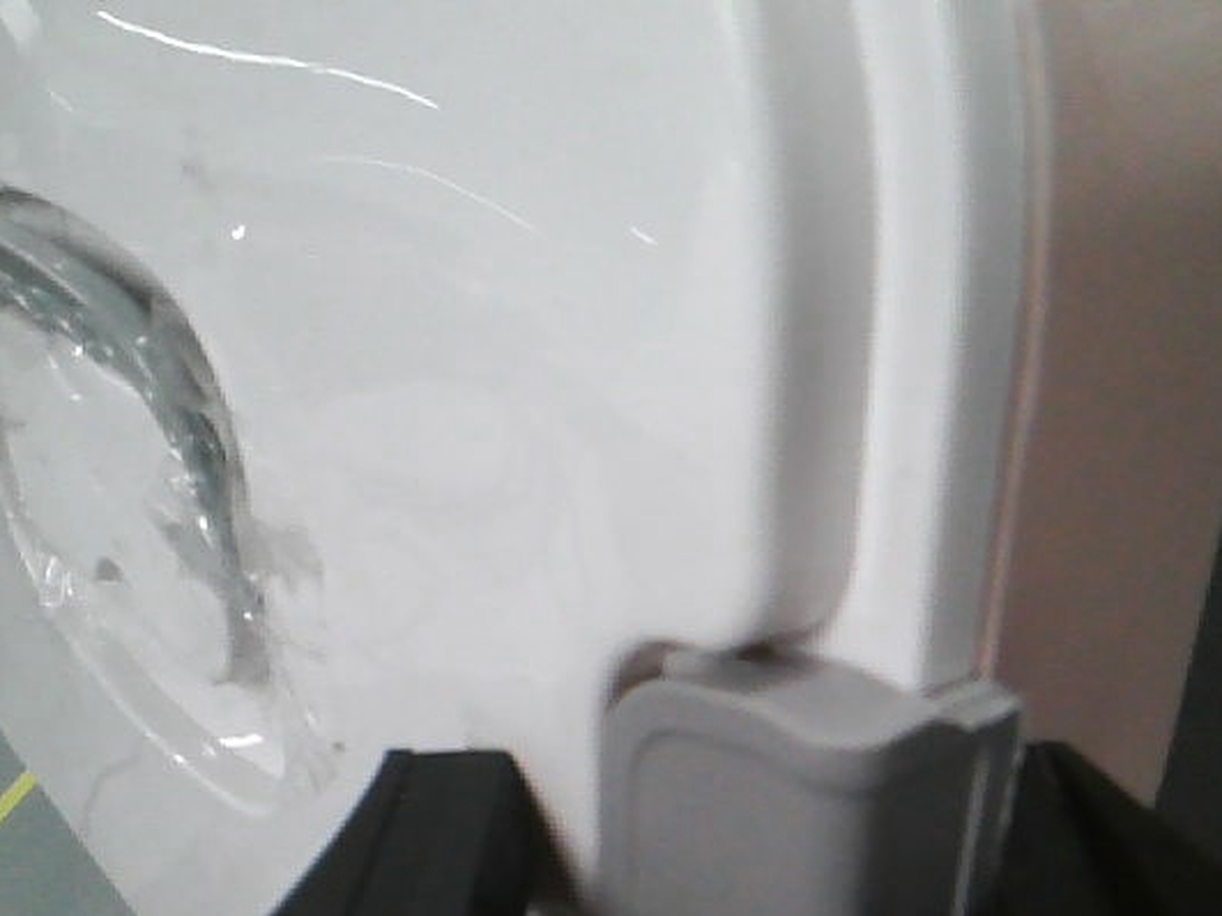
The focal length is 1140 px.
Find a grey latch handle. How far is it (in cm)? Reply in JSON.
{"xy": [783, 855], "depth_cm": 8.2}
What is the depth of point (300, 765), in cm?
15.6
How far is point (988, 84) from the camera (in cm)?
7.2
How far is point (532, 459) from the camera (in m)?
0.099
